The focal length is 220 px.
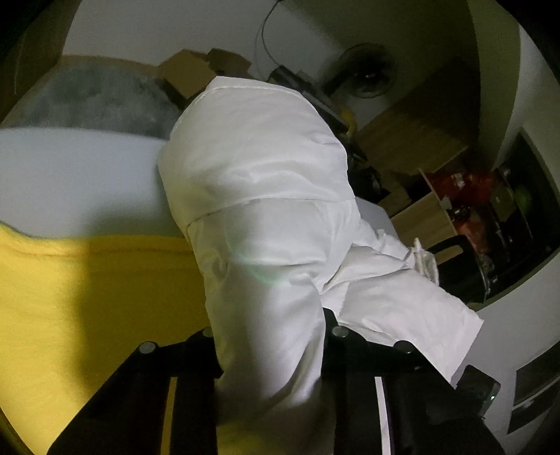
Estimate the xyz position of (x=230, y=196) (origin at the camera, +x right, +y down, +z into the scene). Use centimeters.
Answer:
(-2.0, -1.6, 9.1)

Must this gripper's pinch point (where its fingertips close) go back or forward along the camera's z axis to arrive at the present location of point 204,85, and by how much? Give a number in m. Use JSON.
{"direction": "forward", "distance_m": 0.547}

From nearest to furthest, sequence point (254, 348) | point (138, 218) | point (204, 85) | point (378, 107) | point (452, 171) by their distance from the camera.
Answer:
point (254, 348) → point (138, 218) → point (204, 85) → point (452, 171) → point (378, 107)

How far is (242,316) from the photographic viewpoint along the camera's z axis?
0.070 m

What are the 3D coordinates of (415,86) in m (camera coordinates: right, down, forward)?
(1.334, -1.410, 1.378)

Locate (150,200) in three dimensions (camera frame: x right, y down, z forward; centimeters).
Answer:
(-11.6, -3.1, 17.1)

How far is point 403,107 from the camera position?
1513 millimetres

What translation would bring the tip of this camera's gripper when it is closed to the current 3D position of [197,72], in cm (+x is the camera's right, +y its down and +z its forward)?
(-33.0, -70.4, 53.1)

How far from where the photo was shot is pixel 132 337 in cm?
11.2

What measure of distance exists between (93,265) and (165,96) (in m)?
1.028

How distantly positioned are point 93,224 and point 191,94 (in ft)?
2.740

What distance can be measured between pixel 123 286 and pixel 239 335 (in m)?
0.116

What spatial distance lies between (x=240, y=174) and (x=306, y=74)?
5.394 feet

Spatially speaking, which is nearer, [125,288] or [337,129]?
[125,288]

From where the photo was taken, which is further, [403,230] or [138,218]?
[403,230]

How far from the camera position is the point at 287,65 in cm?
117.3

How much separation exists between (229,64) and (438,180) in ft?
5.360

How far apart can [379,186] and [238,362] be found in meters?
1.824

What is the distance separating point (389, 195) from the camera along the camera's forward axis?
159.7 cm

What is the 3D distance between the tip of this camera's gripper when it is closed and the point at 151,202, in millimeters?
136

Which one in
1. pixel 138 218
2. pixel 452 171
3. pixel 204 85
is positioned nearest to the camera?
pixel 138 218

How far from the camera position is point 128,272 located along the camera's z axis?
132 millimetres

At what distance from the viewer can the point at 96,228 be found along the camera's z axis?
4.90 inches

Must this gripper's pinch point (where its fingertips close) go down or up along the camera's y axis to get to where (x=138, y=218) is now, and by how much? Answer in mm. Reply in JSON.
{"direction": "up", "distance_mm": 47}

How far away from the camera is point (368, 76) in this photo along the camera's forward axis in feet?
3.462

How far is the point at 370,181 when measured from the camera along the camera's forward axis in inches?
62.61

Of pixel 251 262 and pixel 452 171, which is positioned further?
pixel 452 171
